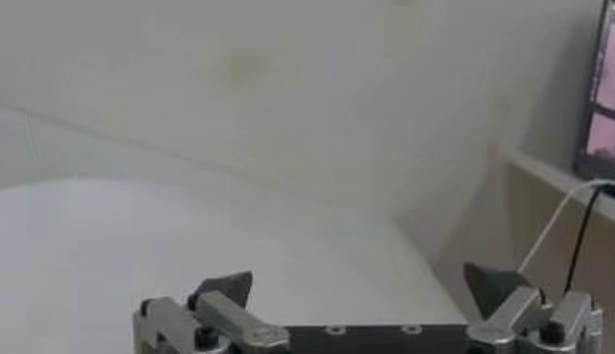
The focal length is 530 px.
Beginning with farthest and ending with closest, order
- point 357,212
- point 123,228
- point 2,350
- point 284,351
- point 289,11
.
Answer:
point 357,212 > point 289,11 > point 123,228 > point 2,350 > point 284,351

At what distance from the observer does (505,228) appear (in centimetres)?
79.5

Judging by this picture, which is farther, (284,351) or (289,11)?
(289,11)

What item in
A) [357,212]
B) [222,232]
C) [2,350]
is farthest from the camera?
[357,212]

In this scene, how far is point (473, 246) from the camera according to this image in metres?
0.795

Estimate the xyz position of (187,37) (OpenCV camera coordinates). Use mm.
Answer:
(-151, -177, 668)

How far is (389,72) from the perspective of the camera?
28.12 inches

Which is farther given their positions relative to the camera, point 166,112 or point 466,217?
point 466,217

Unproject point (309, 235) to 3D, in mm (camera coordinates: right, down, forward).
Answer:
(4, 64, 592)

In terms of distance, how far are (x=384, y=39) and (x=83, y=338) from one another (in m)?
0.536

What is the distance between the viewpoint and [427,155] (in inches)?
29.54

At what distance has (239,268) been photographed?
45.2 cm

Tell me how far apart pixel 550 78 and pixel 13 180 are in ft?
2.265

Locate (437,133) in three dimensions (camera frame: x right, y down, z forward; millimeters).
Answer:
(188, -63, 745)

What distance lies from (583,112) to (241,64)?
18.00 inches

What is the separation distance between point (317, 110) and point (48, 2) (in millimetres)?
355

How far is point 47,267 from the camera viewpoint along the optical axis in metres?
0.362

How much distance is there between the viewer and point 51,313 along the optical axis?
0.320 meters

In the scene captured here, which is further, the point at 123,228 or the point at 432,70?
the point at 432,70

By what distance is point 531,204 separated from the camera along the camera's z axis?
789 millimetres

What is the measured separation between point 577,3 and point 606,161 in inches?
9.27

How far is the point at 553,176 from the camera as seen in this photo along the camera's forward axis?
0.649m

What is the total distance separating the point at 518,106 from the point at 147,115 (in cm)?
52.1
